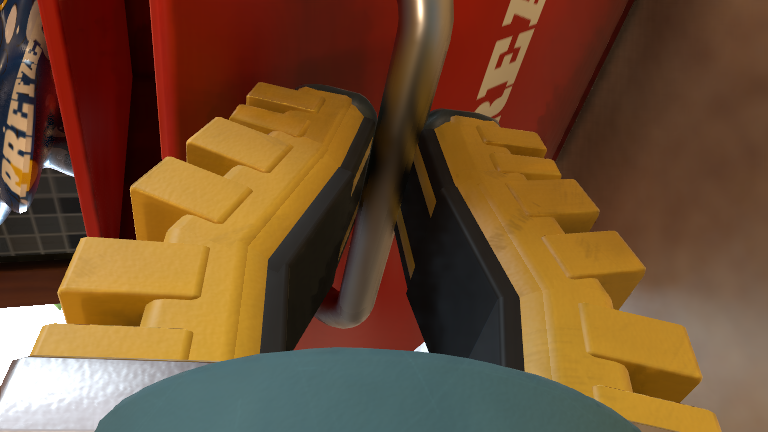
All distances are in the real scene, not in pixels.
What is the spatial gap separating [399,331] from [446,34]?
21.0 centimetres

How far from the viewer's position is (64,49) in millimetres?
218

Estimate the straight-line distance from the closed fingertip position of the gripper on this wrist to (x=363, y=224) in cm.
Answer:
1.4

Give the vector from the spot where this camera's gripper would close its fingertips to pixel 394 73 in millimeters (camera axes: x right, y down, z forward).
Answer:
(2, -21, -13)

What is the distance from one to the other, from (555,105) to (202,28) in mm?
198

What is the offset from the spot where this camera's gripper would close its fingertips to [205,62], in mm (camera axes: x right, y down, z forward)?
(-33, -23, -14)

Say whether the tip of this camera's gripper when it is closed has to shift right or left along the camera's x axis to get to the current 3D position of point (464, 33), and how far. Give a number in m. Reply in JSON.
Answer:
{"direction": "right", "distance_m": 0.023}

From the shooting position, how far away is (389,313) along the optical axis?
10.27 inches

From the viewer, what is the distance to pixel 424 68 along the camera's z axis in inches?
4.03

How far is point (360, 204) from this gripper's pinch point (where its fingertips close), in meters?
0.012

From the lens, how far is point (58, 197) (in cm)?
56.7

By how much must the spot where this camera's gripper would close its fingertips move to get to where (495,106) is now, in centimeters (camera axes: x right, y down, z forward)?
(4.1, -3.5, 9.3)

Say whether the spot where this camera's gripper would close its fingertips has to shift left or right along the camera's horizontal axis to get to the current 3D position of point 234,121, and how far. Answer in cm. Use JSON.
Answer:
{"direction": "left", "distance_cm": 2.6}

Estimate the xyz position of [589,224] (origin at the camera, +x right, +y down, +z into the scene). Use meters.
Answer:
(0.036, 0.001, 0.098)

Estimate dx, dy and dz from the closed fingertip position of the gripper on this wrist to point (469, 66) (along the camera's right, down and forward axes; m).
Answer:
(0.027, -0.042, 0.061)

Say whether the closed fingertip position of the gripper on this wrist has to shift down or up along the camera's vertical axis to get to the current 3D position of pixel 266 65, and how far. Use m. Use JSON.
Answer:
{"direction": "up", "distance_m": 0.025}

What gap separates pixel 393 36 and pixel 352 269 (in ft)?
0.193

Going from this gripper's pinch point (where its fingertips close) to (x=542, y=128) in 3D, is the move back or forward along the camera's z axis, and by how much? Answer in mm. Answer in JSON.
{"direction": "forward", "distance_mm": 149}

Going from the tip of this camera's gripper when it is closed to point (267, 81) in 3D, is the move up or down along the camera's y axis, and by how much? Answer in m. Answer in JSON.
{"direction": "up", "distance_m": 0.023}

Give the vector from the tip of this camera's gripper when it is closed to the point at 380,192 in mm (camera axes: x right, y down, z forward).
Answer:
(-1, 0, 4)
